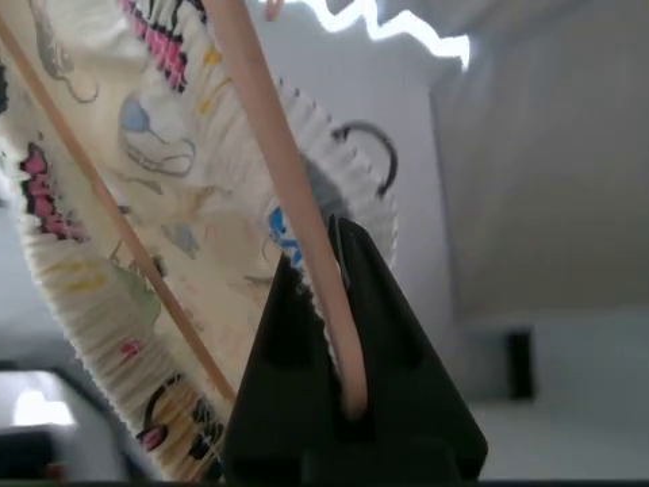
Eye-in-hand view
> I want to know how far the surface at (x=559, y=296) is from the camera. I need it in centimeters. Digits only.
108
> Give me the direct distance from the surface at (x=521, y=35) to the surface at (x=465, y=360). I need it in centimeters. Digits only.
93
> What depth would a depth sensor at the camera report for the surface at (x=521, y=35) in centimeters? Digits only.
120
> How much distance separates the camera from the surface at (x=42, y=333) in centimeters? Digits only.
91
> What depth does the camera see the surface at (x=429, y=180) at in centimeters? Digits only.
137
